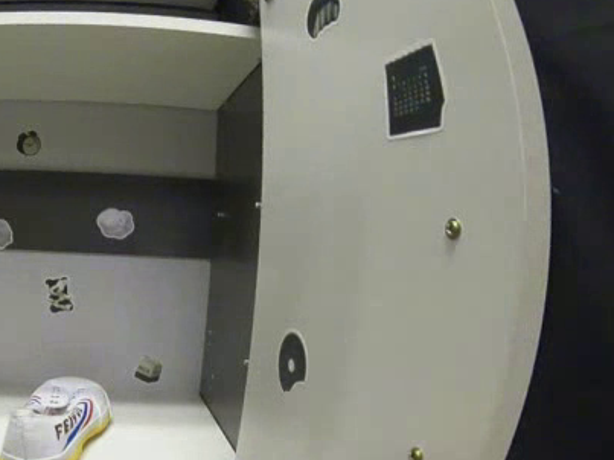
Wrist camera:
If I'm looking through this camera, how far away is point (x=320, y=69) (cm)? Approx. 30.1 cm
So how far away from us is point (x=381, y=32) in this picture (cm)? Approx. 23.4 cm
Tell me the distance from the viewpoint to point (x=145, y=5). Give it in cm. Approx. 61.9 cm
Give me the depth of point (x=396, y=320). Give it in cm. Approx. 21.9 cm
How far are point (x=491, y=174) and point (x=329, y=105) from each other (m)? Approx. 0.148 m
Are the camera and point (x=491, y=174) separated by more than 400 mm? No
